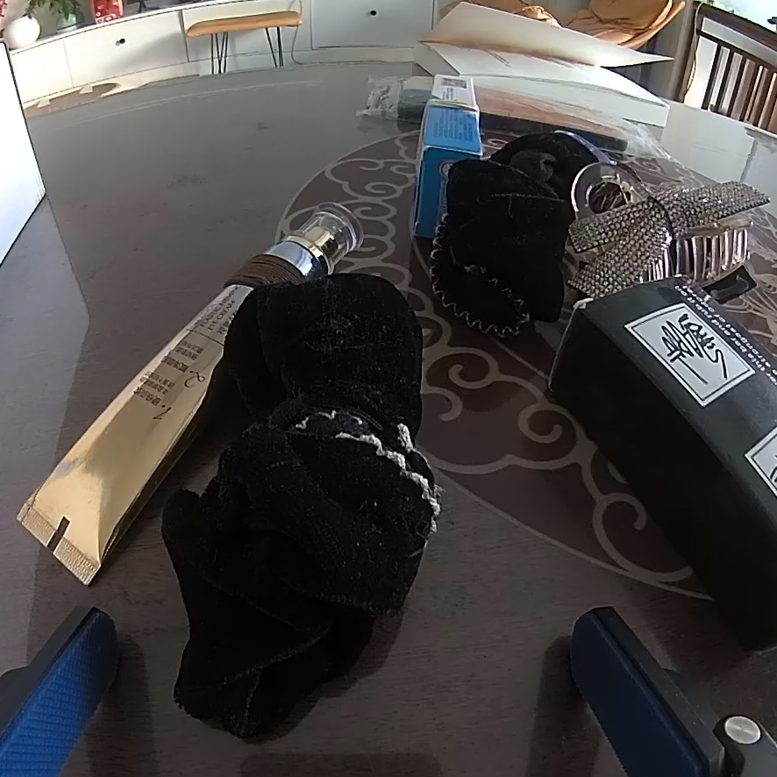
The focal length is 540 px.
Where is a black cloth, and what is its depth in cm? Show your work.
Position in the image: (308, 531)
Opposite edges: (216, 473), (422, 547)
Span in pixels = sqrt((422 - 216)^2 + (547 - 473)^2) = 219 px
True span ≈ 3.9 cm
Distance from the camera = focal length * true span / span in pixels = 540 * 3.9 / 219 = 9.6 cm
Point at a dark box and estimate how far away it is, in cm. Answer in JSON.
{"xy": [760, 490], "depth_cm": 9.3}
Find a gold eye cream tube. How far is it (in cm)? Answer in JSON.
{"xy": [108, 474], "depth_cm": 13.1}
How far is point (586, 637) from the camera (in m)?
0.102
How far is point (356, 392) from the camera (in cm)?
11.0
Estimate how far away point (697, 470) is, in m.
0.107
